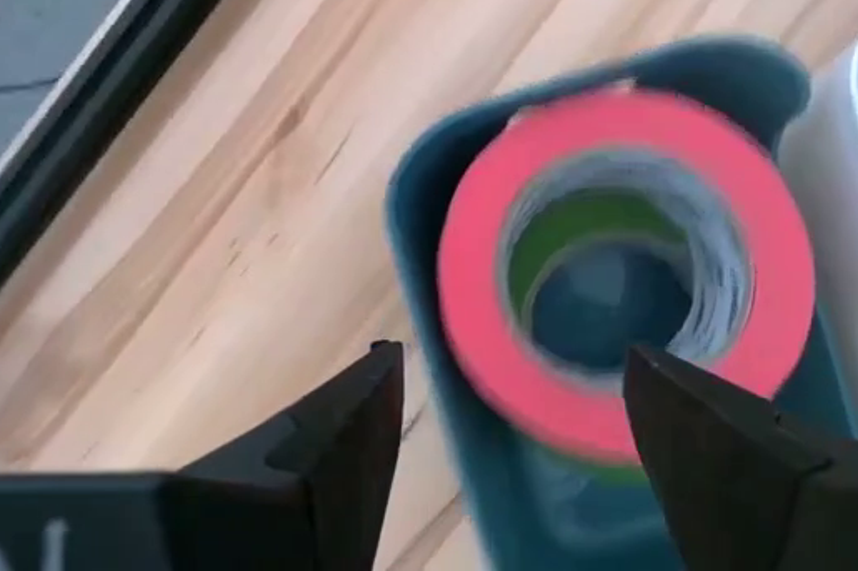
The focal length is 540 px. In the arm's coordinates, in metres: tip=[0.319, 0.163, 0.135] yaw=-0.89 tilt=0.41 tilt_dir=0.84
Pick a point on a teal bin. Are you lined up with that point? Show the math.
Teal bin: at (562, 520)
Where the gripper would land: (515, 348)
Gap right in the picture ~ 0.022 m
Gap up in the picture ~ -0.084 m
Picture right, in the arm's axes = (cos(yaw), sin(yaw)) = (cos(-0.89), sin(-0.89)) = (0.629, -0.777)
Picture up, in the arm's axes = (-sin(yaw), cos(yaw)) = (0.777, 0.629)
Move = gap right * picture right + gap up * picture up = 0.022 * (0.629, -0.777) + (-0.084) * (0.777, 0.629) = (-0.051, -0.070) m
New position = tip + move = (0.319, 0.163) + (-0.051, -0.070) = (0.268, 0.093) m
Distance to move = sqrt((-0.051)**2 + (-0.070)**2) = 0.087 m
Lined up (within 0.02 m)? 0.087 >= 0.02, so no
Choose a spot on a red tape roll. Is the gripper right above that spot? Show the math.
Red tape roll: at (567, 413)
Where the gripper would land: (515, 348)
Gap right in the picture ~ 0.016 m
Gap up in the picture ~ -0.021 m
Picture right, in the arm's axes = (cos(yaw), sin(yaw)) = (cos(-0.89), sin(-0.89)) = (0.629, -0.777)
Picture up, in the arm's axes = (-sin(yaw), cos(yaw)) = (0.777, 0.629)
Move = gap right * picture right + gap up * picture up = 0.016 * (0.629, -0.777) + (-0.021) * (0.777, 0.629) = (-0.006, -0.026) m
New position = tip + move = (0.319, 0.163) + (-0.006, -0.026) = (0.313, 0.137) m
Distance to move = sqrt((-0.006)**2 + (-0.026)**2) = 0.027 m
Lined up (within 0.02 m)? 0.027 >= 0.02, so no
